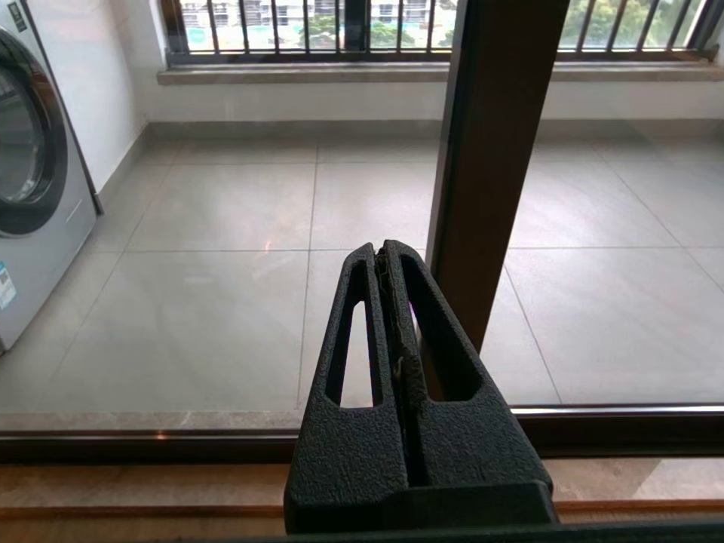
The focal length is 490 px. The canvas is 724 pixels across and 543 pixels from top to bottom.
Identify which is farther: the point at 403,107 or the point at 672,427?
the point at 403,107

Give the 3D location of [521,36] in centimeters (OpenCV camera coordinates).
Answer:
(14.2, -21.0, 43.6)

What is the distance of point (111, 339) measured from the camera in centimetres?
124.0

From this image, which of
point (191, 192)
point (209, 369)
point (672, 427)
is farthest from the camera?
point (191, 192)

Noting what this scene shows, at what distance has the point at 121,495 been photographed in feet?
2.861

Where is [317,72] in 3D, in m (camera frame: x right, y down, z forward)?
(-0.189, -0.827, 1.992)

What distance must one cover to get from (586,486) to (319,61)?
6.128ft

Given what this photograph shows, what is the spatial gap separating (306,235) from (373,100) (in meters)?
0.809

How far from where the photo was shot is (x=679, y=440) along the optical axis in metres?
0.882

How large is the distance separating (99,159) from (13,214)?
0.528 meters

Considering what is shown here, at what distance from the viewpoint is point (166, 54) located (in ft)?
6.451

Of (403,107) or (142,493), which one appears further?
(403,107)

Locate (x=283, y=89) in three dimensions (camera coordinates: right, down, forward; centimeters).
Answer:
(-34.1, -77.3, 203.4)

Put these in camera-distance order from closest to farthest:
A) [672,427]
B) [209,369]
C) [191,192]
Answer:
1. [672,427]
2. [209,369]
3. [191,192]

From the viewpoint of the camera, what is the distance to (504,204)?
551mm

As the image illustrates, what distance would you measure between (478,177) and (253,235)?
3.812 ft

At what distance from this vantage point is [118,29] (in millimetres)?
1654

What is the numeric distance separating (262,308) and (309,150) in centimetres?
87.6

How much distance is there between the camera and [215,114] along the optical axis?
82.82 inches

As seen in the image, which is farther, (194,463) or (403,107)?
(403,107)

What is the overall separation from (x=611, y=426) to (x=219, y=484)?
723mm

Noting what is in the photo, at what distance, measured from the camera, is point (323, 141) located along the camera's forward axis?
2.029 meters

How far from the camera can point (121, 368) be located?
1.172 meters
